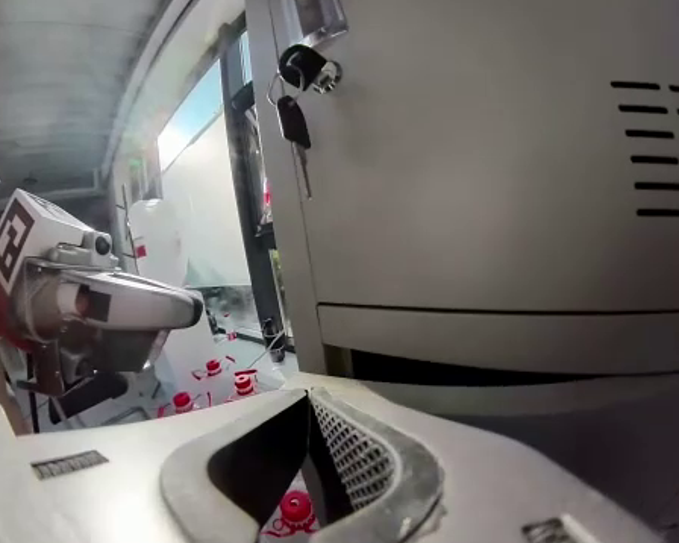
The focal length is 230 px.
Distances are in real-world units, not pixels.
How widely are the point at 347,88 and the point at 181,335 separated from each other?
1.212 metres

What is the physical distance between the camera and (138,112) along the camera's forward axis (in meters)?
1.459

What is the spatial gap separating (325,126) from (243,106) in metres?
1.381

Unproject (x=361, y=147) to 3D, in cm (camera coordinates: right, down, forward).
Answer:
(1.3, -6.9, 12.0)

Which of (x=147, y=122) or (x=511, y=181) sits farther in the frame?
(x=147, y=122)

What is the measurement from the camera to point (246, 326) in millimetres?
1494

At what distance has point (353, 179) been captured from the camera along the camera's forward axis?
0.416 feet

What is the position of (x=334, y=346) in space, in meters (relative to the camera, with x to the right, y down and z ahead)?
(-0.003, 0.056, 0.167)

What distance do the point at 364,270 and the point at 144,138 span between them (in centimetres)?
323.0

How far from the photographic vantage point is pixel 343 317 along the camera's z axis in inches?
5.92

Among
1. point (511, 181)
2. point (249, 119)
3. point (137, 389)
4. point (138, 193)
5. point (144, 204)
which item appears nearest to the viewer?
point (511, 181)

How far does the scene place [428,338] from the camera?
0.406 feet

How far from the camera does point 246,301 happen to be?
1.426 metres

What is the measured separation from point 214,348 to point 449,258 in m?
1.276

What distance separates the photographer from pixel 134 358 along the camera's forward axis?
0.436ft

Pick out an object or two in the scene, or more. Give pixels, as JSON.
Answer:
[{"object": "locker", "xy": [505, 116]}]

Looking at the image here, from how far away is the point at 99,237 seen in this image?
0.135 metres

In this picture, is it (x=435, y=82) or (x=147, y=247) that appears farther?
(x=147, y=247)
